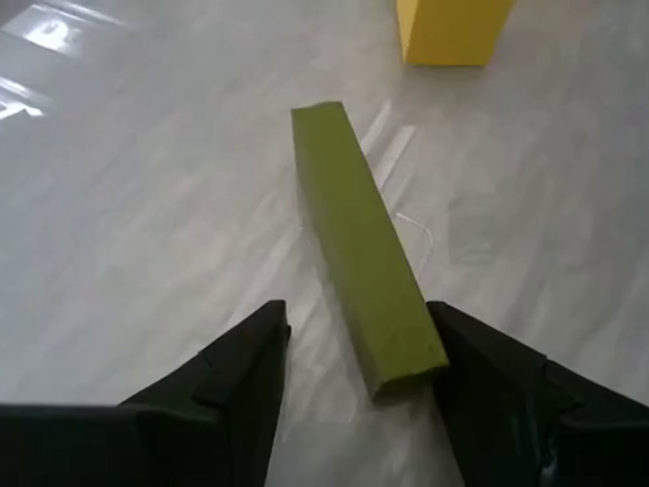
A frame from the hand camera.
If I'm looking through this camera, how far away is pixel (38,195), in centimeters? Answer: ~13.4 centimeters
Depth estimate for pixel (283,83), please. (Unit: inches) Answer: ~6.2 inches
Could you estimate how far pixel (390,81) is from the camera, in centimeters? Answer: ~15.9 centimeters
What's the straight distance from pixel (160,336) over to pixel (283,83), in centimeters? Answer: ~9.8 centimeters
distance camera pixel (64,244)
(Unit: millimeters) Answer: ~126 millimeters
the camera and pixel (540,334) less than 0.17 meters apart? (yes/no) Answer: Yes
